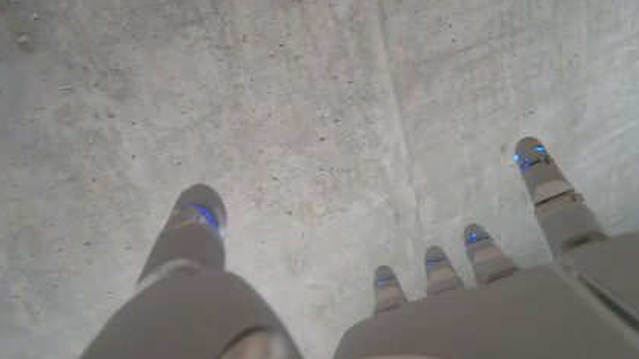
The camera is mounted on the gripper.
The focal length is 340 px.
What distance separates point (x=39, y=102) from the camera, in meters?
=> Depth: 0.679 m.
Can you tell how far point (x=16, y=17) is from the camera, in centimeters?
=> Roughly 64.6 cm from the viewpoint.
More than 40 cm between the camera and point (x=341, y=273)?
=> Yes
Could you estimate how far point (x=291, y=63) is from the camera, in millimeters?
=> 788 mm from the camera.
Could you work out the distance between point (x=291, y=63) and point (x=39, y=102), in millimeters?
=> 466 mm
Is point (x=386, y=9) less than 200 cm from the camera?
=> Yes
